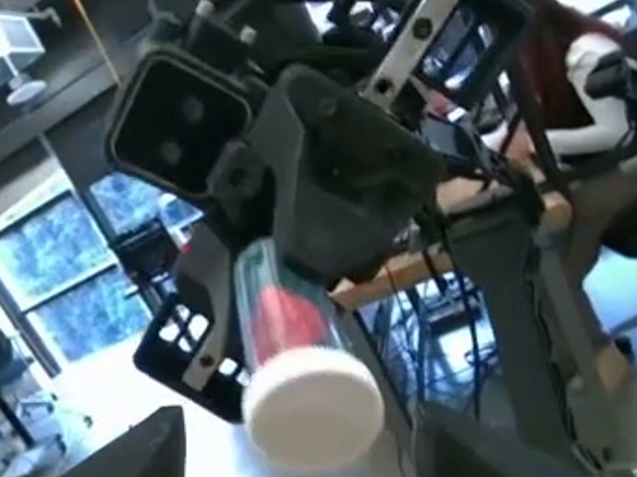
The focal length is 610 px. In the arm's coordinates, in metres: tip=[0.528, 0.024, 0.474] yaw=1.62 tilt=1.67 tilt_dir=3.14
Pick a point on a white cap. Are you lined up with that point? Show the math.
White cap: at (311, 405)
Going straight down, the gripper lands at: (298, 431)
Gap right in the image: about 0.004 m
Gap up in the image: about 0.004 m
Image right, in the arm's axes = (cos(yaw), sin(yaw)) = (cos(1.62), sin(1.62)) = (-0.049, 0.999)
Image up, in the arm's axes = (-sin(yaw), cos(yaw)) = (-0.999, -0.049)
Move = gap right * image right + gap up * image up = 0.004 * (-0.049, 0.999) + 0.004 * (-0.999, -0.049) = (-0.004, 0.004) m
New position = tip + move = (0.528, 0.024) + (-0.004, 0.004) = (0.524, 0.028) m
Length of the move = sqrt((-0.004)^2 + 0.004^2) = 0.006 m
Lined up (within 0.02 m)? 0.006 < 0.02, so yes
